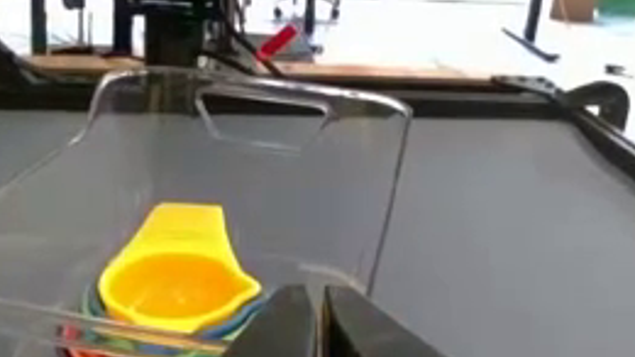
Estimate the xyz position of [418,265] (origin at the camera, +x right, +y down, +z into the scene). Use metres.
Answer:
(0.057, 0.051, 0.468)

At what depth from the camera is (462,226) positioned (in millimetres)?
521

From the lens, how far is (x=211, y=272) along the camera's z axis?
27.5cm

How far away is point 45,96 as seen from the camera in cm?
66.1

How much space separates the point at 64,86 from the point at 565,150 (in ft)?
1.384

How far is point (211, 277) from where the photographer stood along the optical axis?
274 mm

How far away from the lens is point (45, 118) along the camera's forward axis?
0.636 m

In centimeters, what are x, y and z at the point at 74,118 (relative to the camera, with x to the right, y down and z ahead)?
(-20.1, -4.9, 64.3)

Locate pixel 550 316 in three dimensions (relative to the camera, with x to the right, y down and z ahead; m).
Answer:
(0.122, 0.073, 0.428)

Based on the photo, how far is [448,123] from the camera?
71.5cm

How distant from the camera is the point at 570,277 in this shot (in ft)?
1.548

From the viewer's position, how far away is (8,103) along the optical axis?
2.143 feet

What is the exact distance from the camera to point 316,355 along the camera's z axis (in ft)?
0.288

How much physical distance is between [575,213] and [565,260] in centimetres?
7.8
